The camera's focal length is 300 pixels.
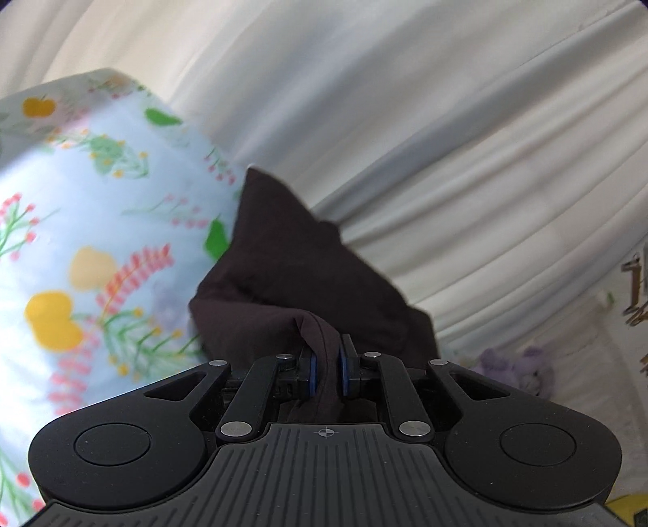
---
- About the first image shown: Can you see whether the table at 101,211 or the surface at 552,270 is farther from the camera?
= surface at 552,270
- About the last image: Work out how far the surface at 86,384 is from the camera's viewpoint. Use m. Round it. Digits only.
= 0.19
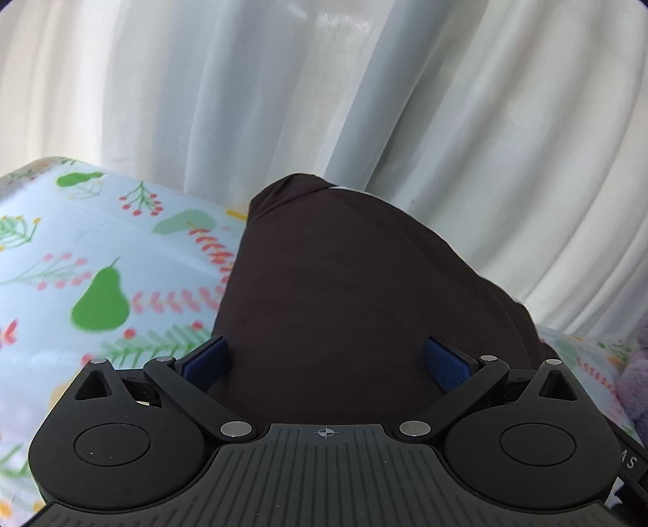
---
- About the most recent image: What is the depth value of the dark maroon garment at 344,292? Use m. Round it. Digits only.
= 0.15
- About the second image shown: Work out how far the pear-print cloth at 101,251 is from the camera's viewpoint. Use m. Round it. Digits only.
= 0.29
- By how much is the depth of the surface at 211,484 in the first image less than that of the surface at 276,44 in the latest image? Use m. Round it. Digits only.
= 0.25
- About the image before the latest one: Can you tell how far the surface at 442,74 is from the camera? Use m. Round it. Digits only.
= 0.45
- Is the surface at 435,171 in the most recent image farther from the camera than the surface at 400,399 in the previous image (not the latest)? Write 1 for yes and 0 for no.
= 1
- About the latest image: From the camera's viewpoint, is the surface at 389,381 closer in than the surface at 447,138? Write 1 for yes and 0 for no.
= 1
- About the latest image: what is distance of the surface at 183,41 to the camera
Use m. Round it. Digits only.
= 0.28
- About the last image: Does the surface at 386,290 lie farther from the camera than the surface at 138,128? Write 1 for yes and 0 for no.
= 0
